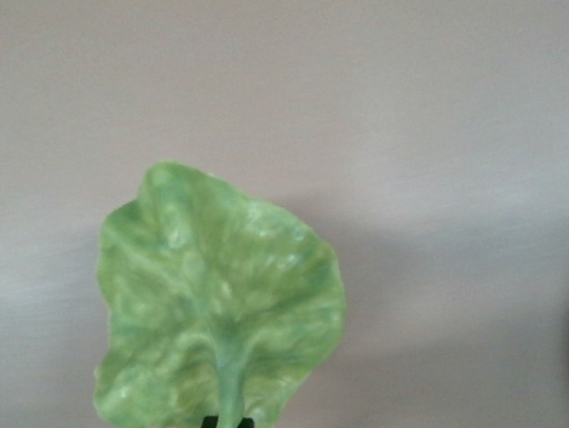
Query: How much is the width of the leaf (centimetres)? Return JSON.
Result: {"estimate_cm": 8.0}
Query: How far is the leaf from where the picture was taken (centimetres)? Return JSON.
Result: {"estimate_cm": 15.0}
